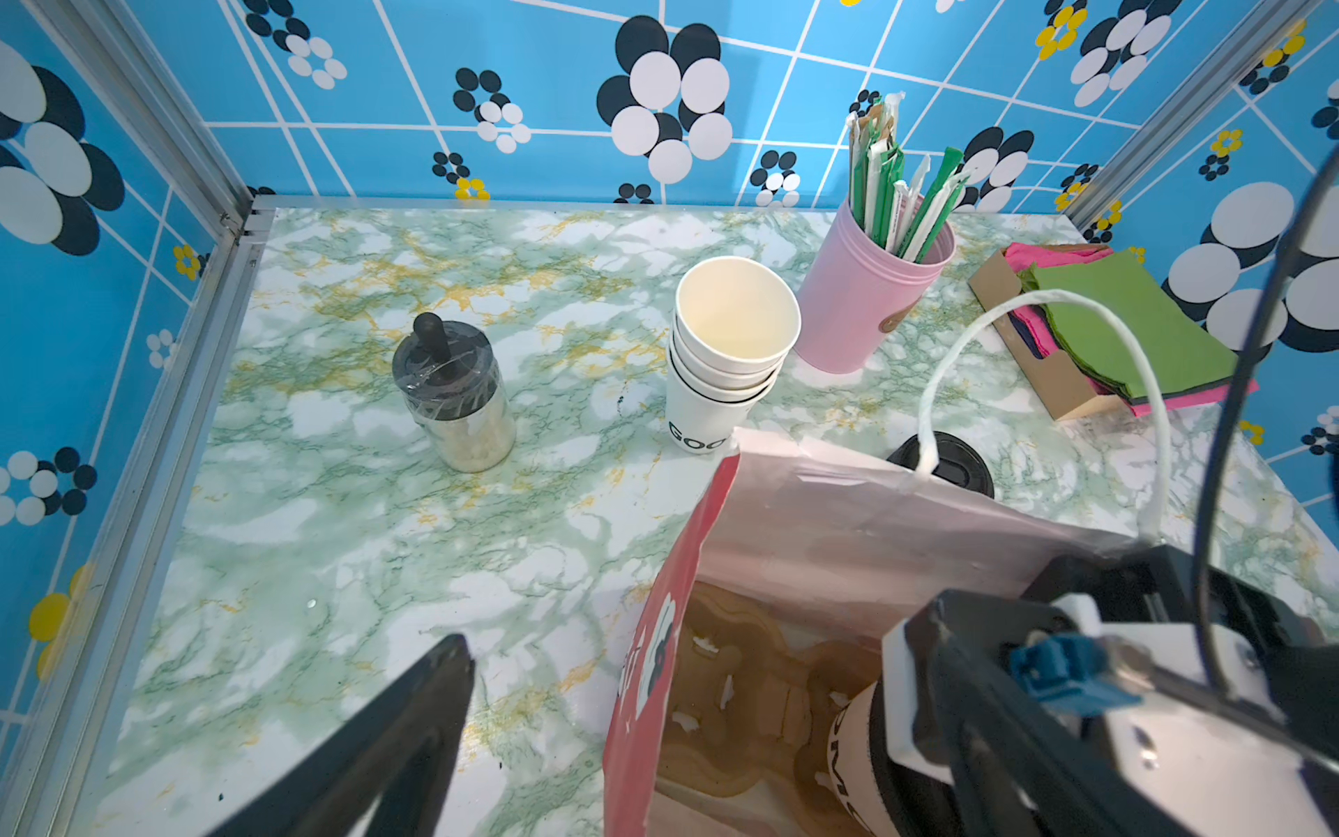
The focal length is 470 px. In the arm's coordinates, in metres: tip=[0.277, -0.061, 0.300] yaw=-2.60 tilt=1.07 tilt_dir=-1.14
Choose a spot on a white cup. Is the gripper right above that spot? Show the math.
White cup: pixel (736, 309)
Where the gripper would land: (657, 680)
Offset right in the picture ≈ 0.066 m
Offset up in the picture ≈ 0.239 m
Picture right, in the arm's axes = (cos(yaw), sin(yaw)) = (cos(-2.60), sin(-2.60)) = (-0.857, -0.516)
Picture up, in the arm's axes = (-sin(yaw), cos(yaw)) = (0.516, -0.857)
Move = offset right × picture right + offset up × picture up = 0.066 × (-0.857, -0.516) + 0.239 × (0.516, -0.857) = (0.067, -0.239) m
New position = tip + move = (0.277, -0.061) + (0.067, -0.239) = (0.344, -0.300) m
Distance to move = √(0.067² + (-0.239)²) = 0.248 m
Lined up (within 0.02 m)? 0.248 ≥ 0.02, so no
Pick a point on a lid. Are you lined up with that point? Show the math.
Lid: pixel (443, 367)
Where the gripper would land: (657, 680)
Offset right in the picture ≈ -0.134 m
Offset up in the picture ≈ 0.175 m
Picture right, in the arm's axes = (cos(yaw), sin(yaw)) = (cos(-2.60), sin(-2.60)) = (-0.857, -0.516)
Picture up, in the arm's axes = (-sin(yaw), cos(yaw)) = (0.516, -0.857)
Move = offset right × picture right + offset up × picture up = -0.134 × (-0.857, -0.516) + 0.175 × (0.516, -0.857) = (0.205, -0.081) m
New position = tip + move = (0.277, -0.061) + (0.205, -0.081) = (0.482, -0.142) m
Distance to move = √(0.205² + (-0.081)²) = 0.220 m
Lined up (within 0.02 m)? 0.220 ≥ 0.02, so no
